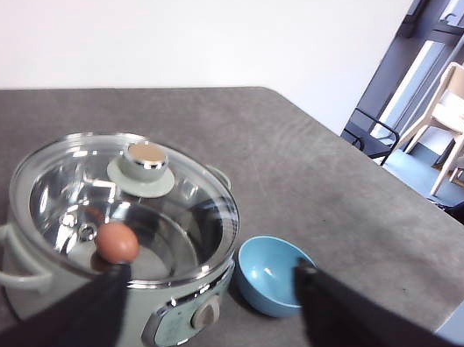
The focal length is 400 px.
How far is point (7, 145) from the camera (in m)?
0.662
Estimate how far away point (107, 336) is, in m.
0.083
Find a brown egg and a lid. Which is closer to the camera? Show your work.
Brown egg: at (117, 242), depth ≈ 46.8 cm
Lid: at (146, 166), depth ≈ 39.2 cm
Compare the depths: 39.2 < 46.8
Closer: lid
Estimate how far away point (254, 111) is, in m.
1.106
